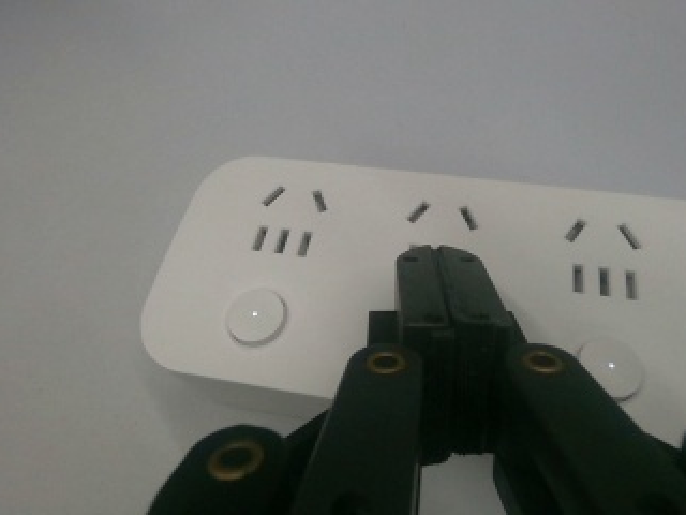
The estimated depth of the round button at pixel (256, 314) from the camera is 11.8 cm.
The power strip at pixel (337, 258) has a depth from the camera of 12.5 cm.
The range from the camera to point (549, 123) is 18.1 cm.
